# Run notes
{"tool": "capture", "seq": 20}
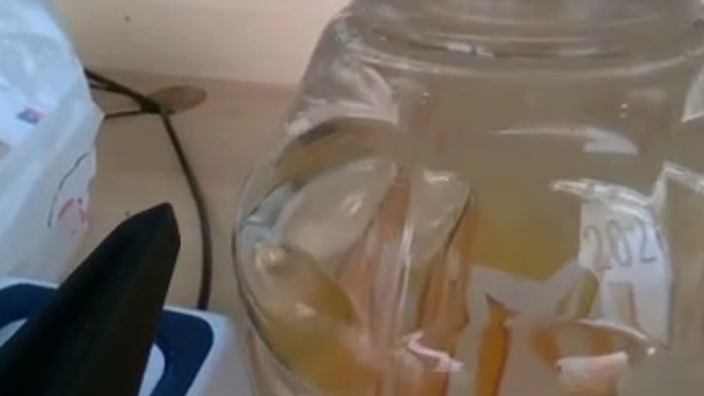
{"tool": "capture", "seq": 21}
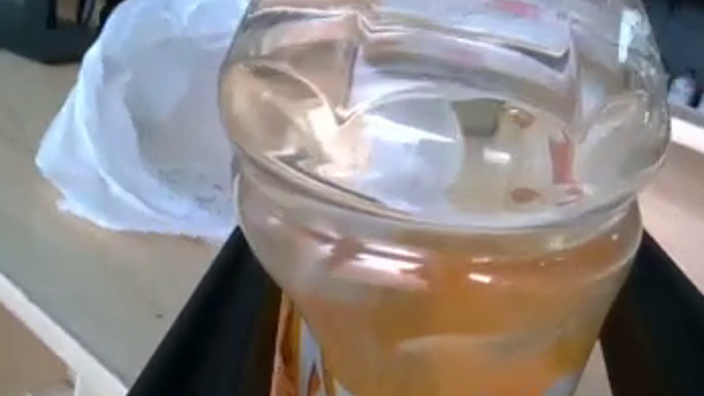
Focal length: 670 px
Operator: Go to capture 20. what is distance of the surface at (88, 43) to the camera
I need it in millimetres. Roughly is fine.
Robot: That's 563 millimetres.
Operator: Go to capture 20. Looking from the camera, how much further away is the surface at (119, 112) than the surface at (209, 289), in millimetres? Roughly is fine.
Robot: The surface at (119, 112) is farther by 172 millimetres.
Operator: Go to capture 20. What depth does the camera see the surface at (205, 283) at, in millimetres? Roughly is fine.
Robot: I'd estimate 337 millimetres.
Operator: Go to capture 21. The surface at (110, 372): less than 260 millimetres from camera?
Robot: no
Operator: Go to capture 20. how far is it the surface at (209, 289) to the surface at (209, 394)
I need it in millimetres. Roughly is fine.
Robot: They're about 146 millimetres apart.
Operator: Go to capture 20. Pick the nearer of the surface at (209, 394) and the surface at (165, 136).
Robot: The surface at (209, 394) is nearer.
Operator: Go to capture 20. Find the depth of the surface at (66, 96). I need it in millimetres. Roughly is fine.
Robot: The camera is 270 millimetres from the surface at (66, 96).
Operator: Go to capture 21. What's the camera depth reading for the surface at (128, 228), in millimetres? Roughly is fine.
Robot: Approximately 498 millimetres.
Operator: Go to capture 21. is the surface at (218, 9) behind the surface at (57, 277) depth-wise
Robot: yes
